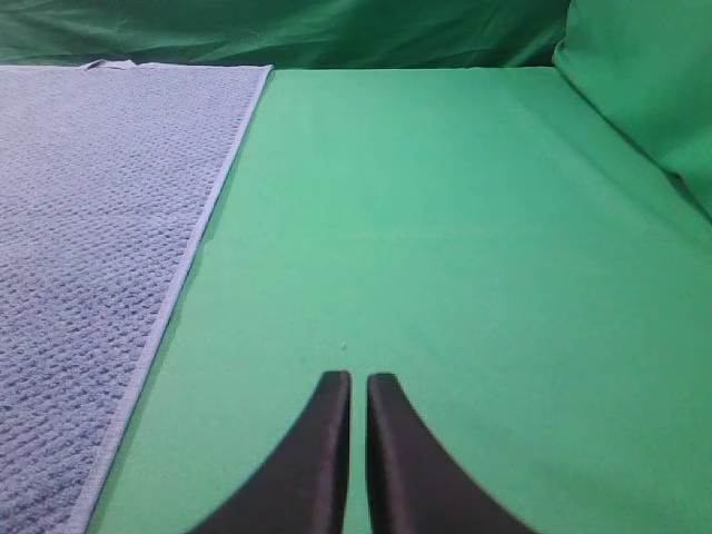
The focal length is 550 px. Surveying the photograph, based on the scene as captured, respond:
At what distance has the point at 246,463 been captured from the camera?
0.823 ft

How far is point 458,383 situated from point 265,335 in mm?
111

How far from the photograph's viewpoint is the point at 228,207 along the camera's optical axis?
0.423 metres

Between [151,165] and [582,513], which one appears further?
[151,165]

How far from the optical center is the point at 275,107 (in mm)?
576

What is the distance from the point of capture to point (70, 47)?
27.88 inches

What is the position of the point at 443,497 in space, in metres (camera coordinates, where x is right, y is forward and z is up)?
(0.011, 0.072, -0.032)

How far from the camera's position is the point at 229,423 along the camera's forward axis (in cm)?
26.8

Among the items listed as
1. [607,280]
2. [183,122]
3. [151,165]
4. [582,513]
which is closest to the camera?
[582,513]

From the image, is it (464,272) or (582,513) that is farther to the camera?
(464,272)

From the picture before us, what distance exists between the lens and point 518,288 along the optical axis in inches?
13.35

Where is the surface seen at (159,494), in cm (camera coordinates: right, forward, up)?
(-8.5, 24.0, -10.5)

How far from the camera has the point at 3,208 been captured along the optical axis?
42.7cm

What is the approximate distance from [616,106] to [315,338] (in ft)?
1.235

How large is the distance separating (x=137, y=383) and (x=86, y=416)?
2.7 cm

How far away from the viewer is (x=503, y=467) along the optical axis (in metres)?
0.246

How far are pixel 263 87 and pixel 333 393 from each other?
570mm

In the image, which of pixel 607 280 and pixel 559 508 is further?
pixel 607 280

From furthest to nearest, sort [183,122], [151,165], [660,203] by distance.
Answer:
[183,122]
[151,165]
[660,203]

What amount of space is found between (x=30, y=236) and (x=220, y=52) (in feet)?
1.280

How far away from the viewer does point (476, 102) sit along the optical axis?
56.7cm

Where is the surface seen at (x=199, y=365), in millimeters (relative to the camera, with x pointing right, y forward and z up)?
(-85, 297, -61)

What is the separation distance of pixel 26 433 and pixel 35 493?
36mm
